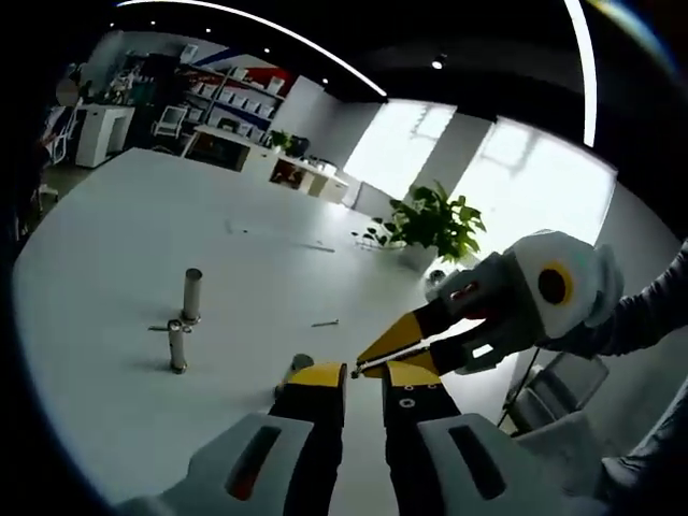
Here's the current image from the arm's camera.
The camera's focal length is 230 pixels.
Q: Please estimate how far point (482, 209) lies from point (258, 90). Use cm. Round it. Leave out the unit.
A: 489
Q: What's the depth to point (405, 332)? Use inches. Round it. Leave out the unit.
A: 6
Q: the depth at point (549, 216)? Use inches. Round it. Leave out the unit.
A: 71
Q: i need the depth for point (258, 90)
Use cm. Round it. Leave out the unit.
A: 351
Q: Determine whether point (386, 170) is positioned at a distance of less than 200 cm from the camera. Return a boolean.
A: false
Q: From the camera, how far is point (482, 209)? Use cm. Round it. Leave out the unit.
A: 238
